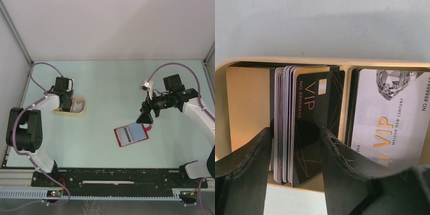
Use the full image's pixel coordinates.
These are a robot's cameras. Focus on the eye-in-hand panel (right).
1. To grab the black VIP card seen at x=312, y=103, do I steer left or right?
right
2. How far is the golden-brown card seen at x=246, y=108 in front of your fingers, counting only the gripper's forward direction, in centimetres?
1.3
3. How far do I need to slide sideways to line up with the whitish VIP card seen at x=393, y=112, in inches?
2.9 right
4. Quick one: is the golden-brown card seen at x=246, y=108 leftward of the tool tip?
Yep
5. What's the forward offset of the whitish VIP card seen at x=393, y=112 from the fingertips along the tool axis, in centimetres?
0.9
